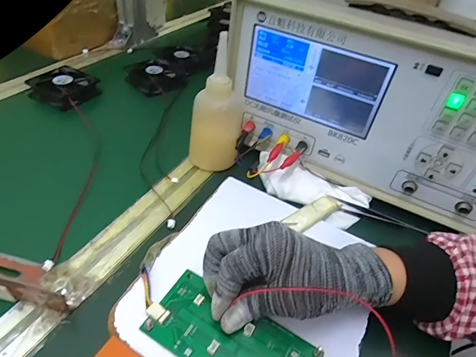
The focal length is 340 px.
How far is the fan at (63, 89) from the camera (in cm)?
53.7
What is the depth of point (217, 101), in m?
0.38
